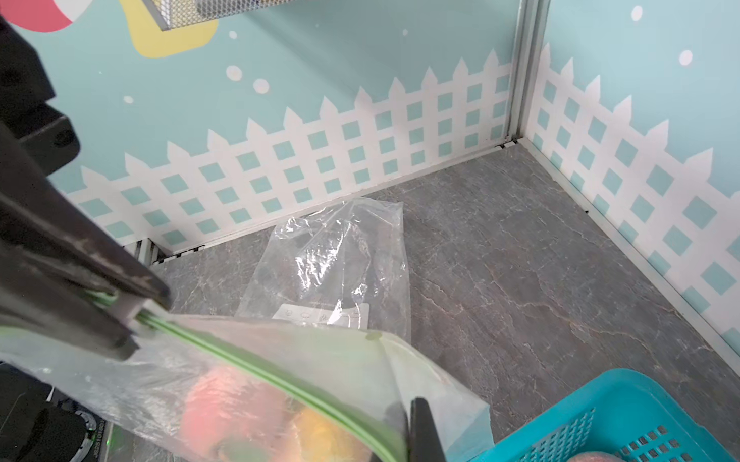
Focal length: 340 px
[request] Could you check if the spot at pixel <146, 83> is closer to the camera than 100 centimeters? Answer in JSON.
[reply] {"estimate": true}
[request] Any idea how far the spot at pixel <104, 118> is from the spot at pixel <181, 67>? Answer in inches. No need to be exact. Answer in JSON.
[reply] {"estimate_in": 5}
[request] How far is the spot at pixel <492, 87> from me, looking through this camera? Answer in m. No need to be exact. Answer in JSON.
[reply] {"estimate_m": 0.62}
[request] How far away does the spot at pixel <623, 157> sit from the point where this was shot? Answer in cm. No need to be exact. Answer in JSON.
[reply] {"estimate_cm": 46}
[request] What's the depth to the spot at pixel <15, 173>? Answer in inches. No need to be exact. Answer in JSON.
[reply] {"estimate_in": 3}
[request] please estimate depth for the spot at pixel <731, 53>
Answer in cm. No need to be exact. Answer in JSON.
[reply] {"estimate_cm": 30}
